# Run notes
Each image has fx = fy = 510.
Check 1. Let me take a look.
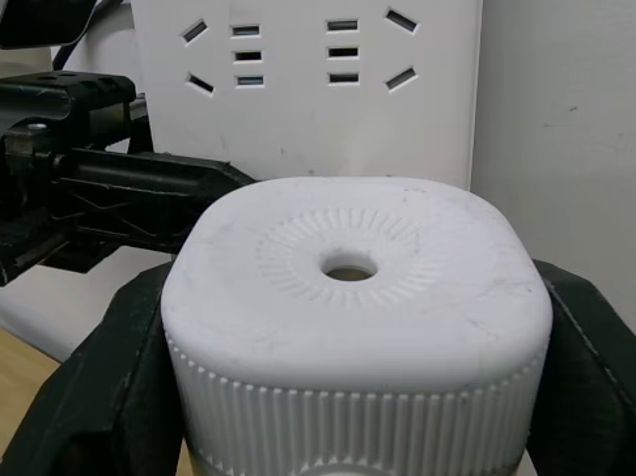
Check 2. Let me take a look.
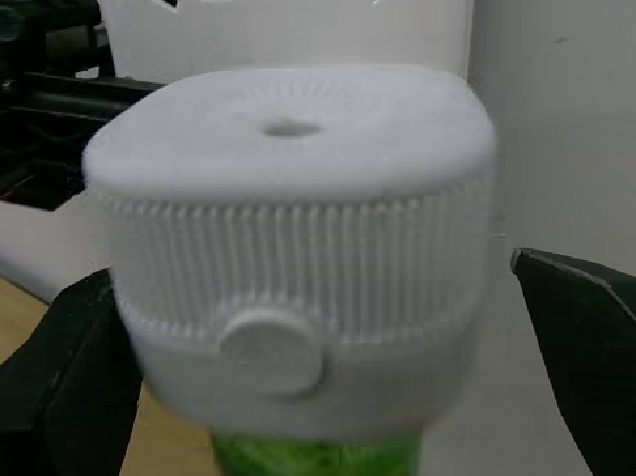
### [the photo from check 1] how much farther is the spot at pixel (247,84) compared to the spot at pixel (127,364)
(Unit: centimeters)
6.0

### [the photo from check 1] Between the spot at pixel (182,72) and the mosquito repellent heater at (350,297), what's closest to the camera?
mosquito repellent heater at (350,297)

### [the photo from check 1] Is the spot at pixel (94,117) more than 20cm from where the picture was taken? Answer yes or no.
no

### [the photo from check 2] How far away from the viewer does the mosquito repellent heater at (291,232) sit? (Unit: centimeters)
6.2

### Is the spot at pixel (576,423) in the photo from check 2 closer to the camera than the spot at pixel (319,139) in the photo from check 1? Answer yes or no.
yes

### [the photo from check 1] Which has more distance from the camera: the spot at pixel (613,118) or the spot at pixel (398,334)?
spot at pixel (613,118)

